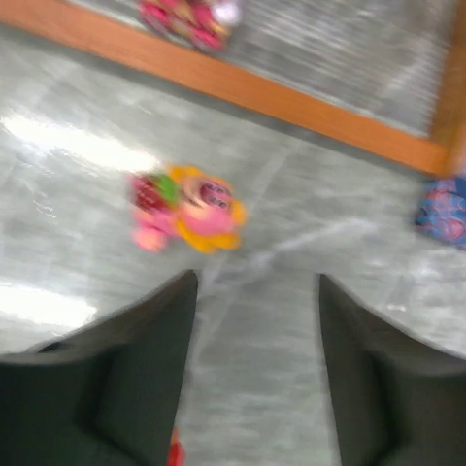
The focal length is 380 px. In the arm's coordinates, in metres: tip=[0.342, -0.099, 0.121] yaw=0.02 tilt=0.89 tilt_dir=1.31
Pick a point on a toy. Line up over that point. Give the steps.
Toy: pixel (203, 21)
Where the gripper would land: (211, 255)
Offset right in the image ≈ -0.013 m
Offset up in the image ≈ 0.126 m
Image right, in the arm's axes = (cos(yaw), sin(yaw)) = (cos(0.02), sin(0.02)) = (1.000, 0.020)
Image up, in the arm's axes = (-sin(yaw), cos(yaw)) = (-0.020, 1.000)
Move = offset right × image right + offset up × image up = -0.013 × (1.000, 0.020) + 0.126 × (-0.020, 1.000) = (-0.016, 0.126) m
Goal = tip + move = (0.342, -0.099) + (-0.016, 0.126) = (0.326, 0.027) m
Distance to move = √((-0.016)² + 0.126²) = 0.127 m
Already lined up (within 0.02 m)? 0.127 ≥ 0.02, so no
